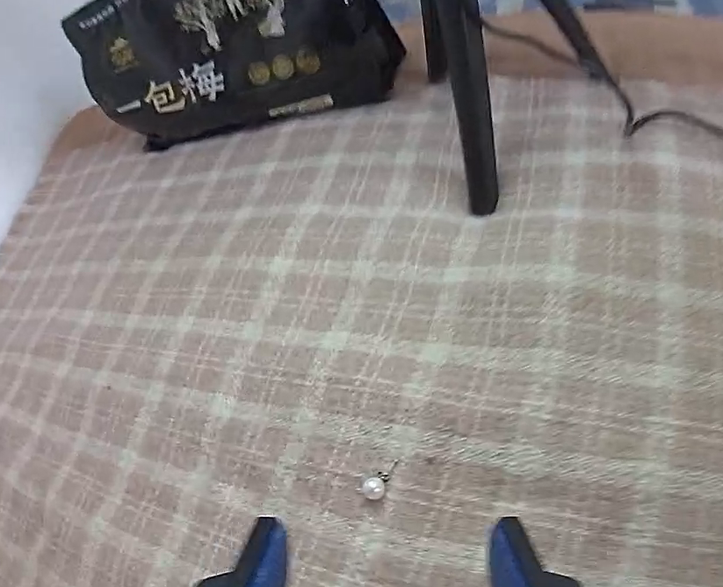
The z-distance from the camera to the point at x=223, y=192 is 0.35 meters.
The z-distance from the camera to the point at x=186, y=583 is 0.20 meters.
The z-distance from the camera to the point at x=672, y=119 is 0.25 meters.
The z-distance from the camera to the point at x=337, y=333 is 0.24 meters.
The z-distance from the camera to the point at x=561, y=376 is 0.19 meters.
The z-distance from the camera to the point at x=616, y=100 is 0.27 meters.
